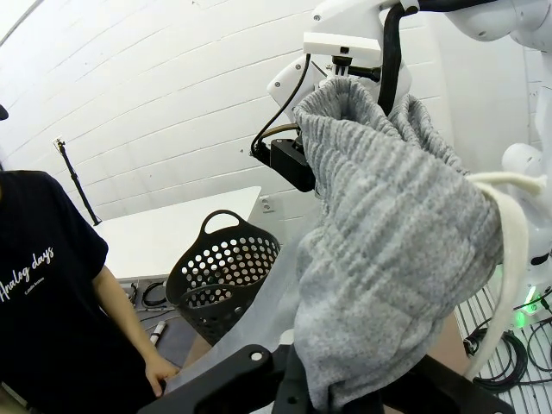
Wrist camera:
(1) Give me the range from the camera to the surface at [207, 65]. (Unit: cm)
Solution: About 161.8 centimeters
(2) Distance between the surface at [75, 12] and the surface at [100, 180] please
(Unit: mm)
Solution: About 1274 millimeters
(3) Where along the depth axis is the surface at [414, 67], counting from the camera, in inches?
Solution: About 57.5 inches
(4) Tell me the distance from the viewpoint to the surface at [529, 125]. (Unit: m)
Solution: About 1.410 meters
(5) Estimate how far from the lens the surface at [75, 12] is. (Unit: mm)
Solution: About 1480 millimeters
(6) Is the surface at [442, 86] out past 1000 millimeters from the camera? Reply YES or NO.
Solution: YES
